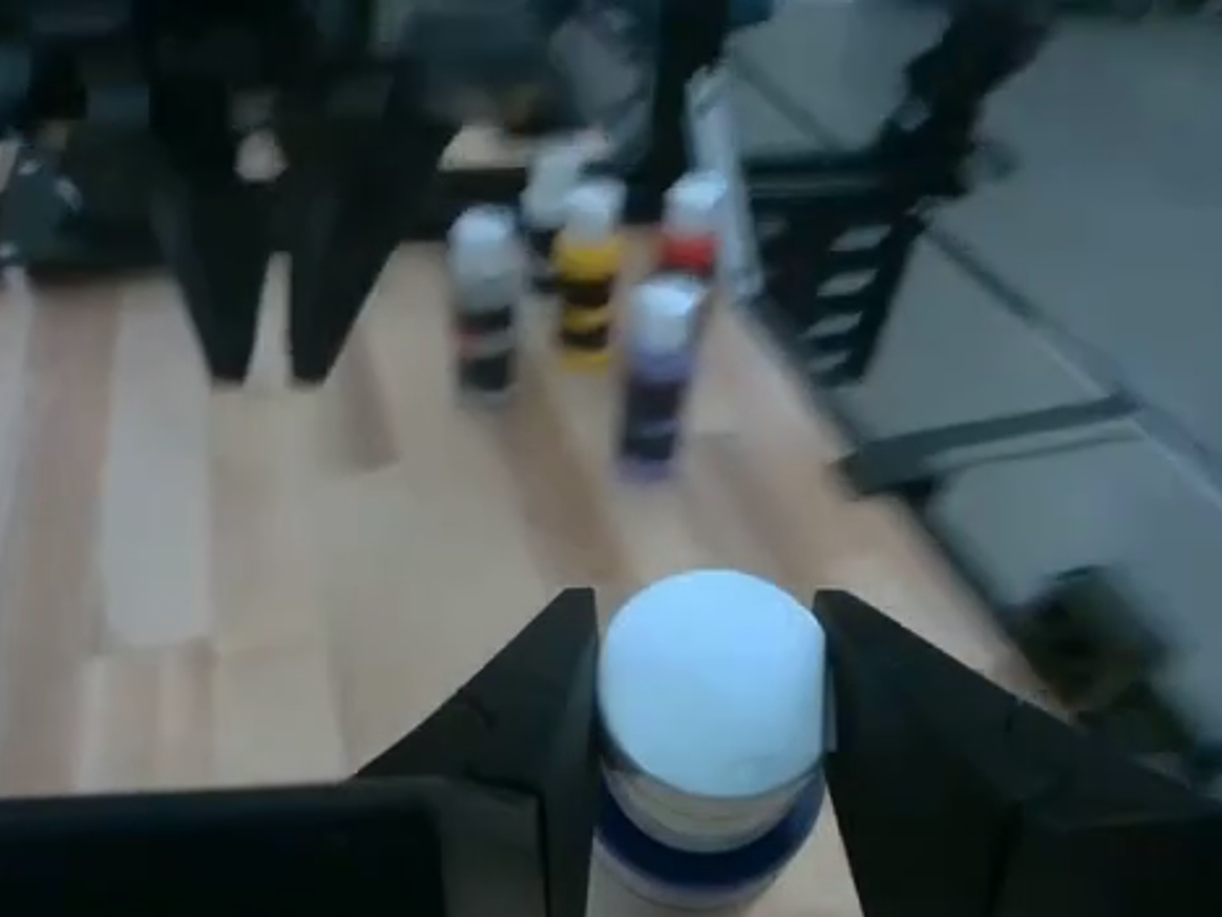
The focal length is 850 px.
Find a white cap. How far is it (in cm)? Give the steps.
Position in the image: (669, 296)
Edges: (664, 352), (671, 276)
Size in the image = √((671 − 664)² + (352 − 276)²) = 76 px
True size ≈ 3.3 cm
Distance from the camera = focal length × true size ÷ size in the image = 850 × 3.3 ÷ 76 = 36.9 cm
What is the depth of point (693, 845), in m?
0.096
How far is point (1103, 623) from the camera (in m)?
0.323
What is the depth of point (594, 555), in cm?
38.6
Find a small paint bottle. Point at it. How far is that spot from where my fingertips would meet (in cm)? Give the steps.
Where the fingertips would meet: pixel (734, 626), depth ≈ 11.0 cm
Small paint bottle: pixel (588, 239), depth ≈ 43.9 cm
Ahead = object depth − fingertip depth = 43.9 − 11.0 = 32.9 cm
Right of the fingertips ≈ -4.5 cm
Down from the fingertips ≈ -14.3 cm
Straight-line distance = √(ahead² + right² + down²) = √(32.9² + (-4.5)² + (-14.3)²) = 36.2 cm
